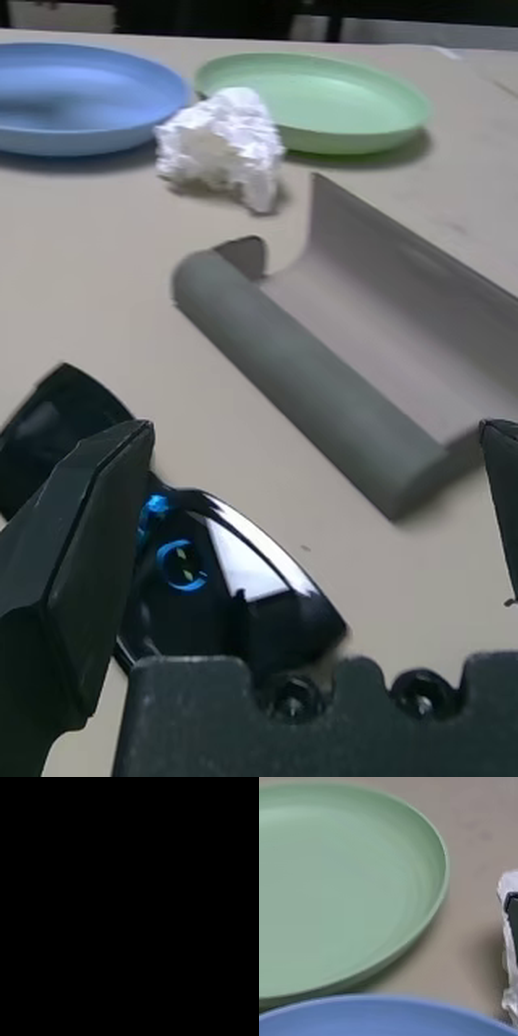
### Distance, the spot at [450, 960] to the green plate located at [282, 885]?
roughly 10.7 cm

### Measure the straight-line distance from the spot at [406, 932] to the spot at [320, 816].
roughly 12.6 cm

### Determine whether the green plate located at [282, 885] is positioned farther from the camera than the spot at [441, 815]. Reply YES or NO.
NO

